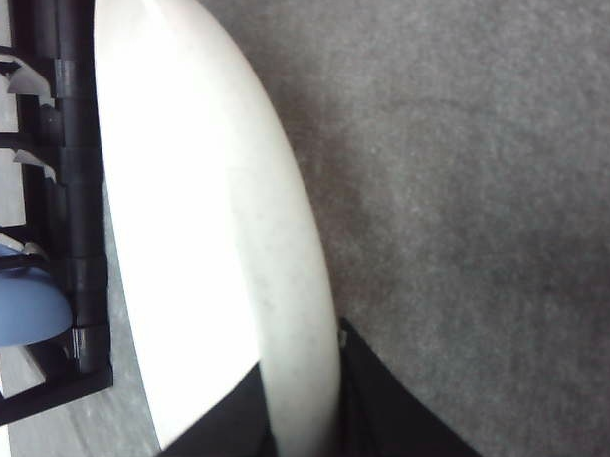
How far back from the lens is the point at (413, 186)? Roughly is fine. Answer in a sentence.
From where the picture was taken, the point at (413, 186) is about 13 cm away.
Give me the depth of the point at (548, 125). Roughly is fine. Answer in a sentence.
From where the picture was taken, the point at (548, 125) is about 10 cm away.
Which object lies further away from the lens, the point at (224, 76) or the point at (340, 283)? Answer in a sentence.
Of the pair the point at (224, 76) and the point at (340, 283), the one farther out is the point at (340, 283).
How far does the point at (34, 276) lie from the point of view of this shot? Roughly is fine. Answer in a sentence.
In camera coordinates, the point at (34, 276) has a depth of 29 cm.
Estimate how far from the lens the point at (83, 191) is. Roughly is fine. Answer in a sentence.
The point at (83, 191) has a depth from the camera of 29 cm.
Tell me the distance from the camera to the point at (113, 12). Roughly is fine. Answer in a sentence.
The camera is separated from the point at (113, 12) by 16 cm.
